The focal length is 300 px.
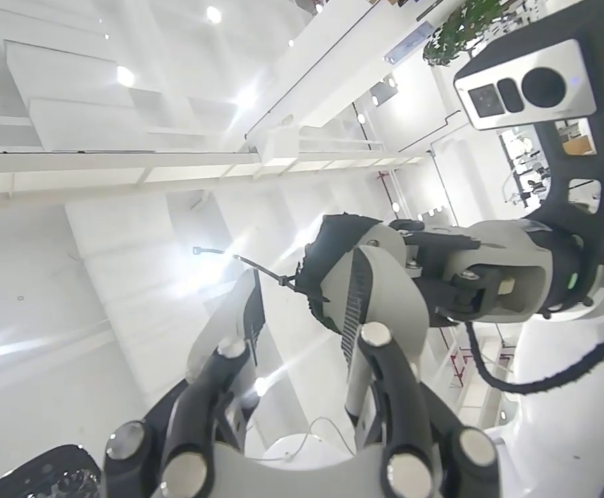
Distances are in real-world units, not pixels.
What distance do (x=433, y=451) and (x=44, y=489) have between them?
1.991 ft

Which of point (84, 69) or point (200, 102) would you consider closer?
point (84, 69)

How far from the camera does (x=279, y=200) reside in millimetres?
6444

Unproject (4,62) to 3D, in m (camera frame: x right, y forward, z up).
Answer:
(-3.392, 3.523, 2.103)

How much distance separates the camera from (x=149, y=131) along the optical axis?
4.424 metres

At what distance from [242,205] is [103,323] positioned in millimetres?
3127

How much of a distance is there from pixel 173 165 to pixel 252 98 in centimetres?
245.7

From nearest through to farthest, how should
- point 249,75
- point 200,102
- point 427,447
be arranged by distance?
1. point 427,447
2. point 200,102
3. point 249,75

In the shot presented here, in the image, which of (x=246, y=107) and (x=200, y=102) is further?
(x=246, y=107)

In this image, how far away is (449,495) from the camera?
58 millimetres

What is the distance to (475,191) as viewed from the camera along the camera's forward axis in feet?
21.367

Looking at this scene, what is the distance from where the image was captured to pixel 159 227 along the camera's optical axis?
4.700m

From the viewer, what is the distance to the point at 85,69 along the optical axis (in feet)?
12.814

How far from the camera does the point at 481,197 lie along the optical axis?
6.464 metres

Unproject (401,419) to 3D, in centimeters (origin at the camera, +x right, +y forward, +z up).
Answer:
(2.2, 6.4, -3.9)

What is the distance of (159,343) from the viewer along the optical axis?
4374 mm

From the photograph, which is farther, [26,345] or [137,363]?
[137,363]

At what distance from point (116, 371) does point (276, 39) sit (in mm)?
6572

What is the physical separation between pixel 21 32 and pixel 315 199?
5016 mm

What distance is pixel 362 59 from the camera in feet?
16.697

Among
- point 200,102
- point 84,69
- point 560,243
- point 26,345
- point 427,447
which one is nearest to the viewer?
point 427,447

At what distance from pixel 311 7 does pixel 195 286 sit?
20.621ft

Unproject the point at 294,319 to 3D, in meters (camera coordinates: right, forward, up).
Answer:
(-0.127, 4.703, -1.152)
